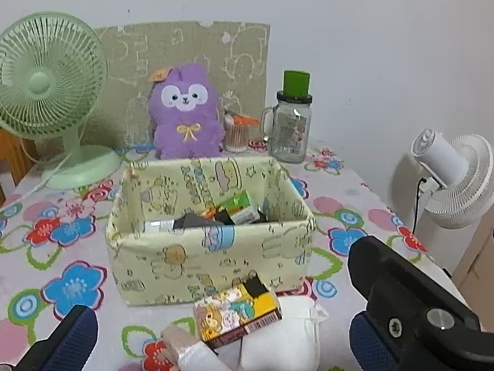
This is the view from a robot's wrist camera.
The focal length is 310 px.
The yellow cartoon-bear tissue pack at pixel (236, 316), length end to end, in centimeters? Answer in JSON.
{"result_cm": 7.9}

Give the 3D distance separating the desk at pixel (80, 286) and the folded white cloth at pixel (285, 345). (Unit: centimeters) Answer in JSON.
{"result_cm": 24.3}

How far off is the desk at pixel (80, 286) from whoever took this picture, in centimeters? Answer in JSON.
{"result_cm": 33.3}

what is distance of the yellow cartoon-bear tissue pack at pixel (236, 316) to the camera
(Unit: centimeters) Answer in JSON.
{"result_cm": 26.6}

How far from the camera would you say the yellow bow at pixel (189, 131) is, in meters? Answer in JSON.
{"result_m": 0.555}

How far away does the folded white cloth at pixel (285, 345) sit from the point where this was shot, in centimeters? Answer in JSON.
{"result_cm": 25.4}

